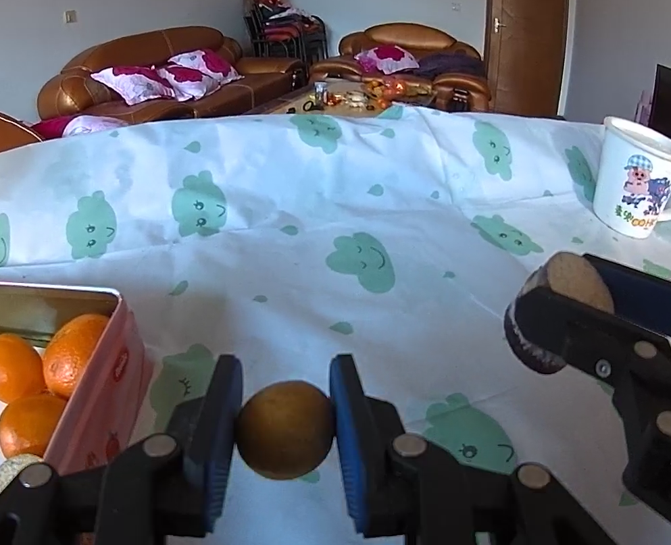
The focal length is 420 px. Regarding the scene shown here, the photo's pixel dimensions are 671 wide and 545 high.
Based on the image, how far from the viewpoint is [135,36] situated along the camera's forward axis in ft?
7.821

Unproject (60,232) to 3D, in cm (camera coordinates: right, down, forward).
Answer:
(-22.2, -3.2, 28.1)

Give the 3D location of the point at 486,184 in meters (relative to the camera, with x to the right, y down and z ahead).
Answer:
(0.148, -0.084, 0.378)

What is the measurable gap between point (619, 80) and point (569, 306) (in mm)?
3845

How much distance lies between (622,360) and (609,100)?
3.947 metres

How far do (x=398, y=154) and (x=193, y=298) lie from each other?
22.1 centimetres

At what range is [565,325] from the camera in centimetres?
11.0

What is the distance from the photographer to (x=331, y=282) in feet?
0.866

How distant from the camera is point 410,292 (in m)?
0.257

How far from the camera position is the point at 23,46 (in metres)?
1.697

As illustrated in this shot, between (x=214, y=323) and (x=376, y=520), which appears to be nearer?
(x=376, y=520)

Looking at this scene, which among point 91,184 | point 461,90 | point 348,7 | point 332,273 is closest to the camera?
point 332,273

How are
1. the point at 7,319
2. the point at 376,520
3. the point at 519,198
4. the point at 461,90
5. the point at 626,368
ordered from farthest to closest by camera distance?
the point at 461,90, the point at 519,198, the point at 7,319, the point at 626,368, the point at 376,520

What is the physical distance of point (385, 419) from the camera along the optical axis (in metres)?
0.093

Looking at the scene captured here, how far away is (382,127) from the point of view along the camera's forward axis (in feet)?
1.200

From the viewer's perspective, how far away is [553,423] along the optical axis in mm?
175

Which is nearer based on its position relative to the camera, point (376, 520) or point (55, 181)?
point (376, 520)

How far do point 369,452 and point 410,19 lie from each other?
4.482 meters

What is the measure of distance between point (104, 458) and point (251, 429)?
89 mm

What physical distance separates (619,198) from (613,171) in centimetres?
2.6

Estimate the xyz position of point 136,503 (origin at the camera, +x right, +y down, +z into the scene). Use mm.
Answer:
(-33, 41, 58)

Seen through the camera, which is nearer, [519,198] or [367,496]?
[367,496]

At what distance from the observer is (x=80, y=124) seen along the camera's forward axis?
114.1cm
